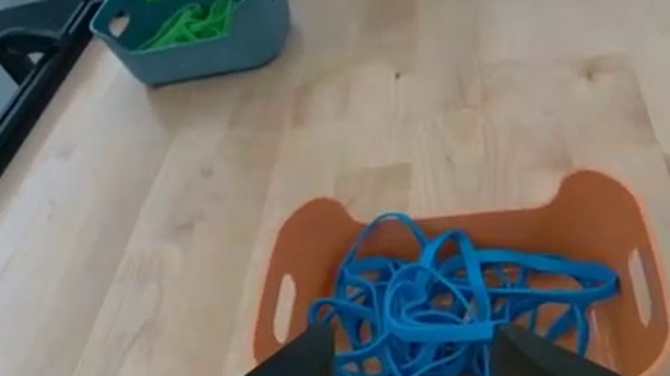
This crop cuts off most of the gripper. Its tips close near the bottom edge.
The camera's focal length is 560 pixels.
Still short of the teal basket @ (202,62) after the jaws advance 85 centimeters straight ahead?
Nope
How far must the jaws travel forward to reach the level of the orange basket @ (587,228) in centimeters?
Approx. 13.7 centimeters
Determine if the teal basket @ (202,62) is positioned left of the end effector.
Yep
